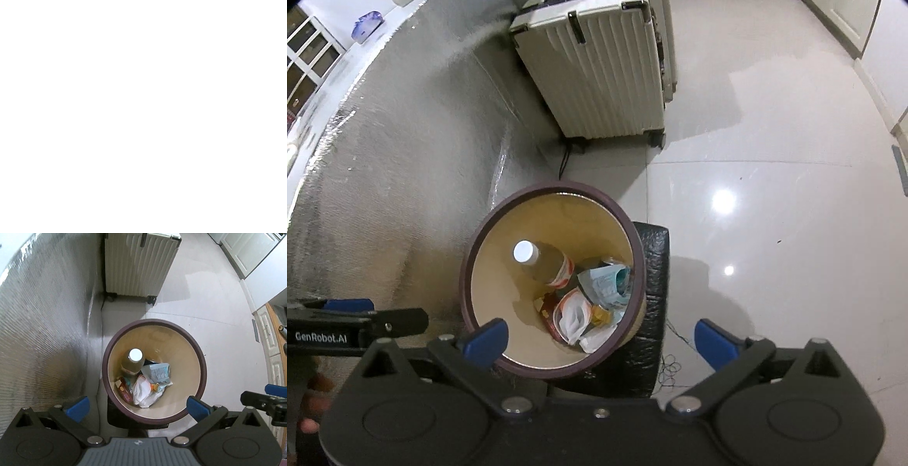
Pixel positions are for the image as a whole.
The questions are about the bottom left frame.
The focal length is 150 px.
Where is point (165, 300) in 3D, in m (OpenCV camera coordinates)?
(0.159, -0.356, 1.016)

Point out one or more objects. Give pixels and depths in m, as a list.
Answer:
- bin [154,370]: 0.472 m
- foil-covered wall [30,337]: 0.133 m
- white bag [143,393]: 0.469 m
- ribbed suitcase [140,259]: 0.629 m
- capped bottle [133,361]: 0.361 m

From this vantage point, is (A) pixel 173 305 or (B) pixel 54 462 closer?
(B) pixel 54 462

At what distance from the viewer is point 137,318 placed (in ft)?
3.051

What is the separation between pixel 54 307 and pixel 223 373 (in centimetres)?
104.4

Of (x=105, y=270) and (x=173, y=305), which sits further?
(x=173, y=305)

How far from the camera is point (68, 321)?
0.892 feet

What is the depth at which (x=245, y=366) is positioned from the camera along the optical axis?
982 mm

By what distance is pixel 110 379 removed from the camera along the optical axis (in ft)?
1.025

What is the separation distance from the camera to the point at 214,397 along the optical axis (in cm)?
85.6

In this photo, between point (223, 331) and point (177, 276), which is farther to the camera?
point (177, 276)

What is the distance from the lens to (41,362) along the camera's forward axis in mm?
162

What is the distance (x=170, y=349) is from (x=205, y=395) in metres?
0.598

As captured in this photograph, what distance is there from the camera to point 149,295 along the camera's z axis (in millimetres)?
915

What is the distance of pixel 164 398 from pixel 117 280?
2.216ft

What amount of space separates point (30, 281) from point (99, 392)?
0.708m

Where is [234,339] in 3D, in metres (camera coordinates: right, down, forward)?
(0.756, -0.100, 1.042)

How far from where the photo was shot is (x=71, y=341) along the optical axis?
0.301 metres
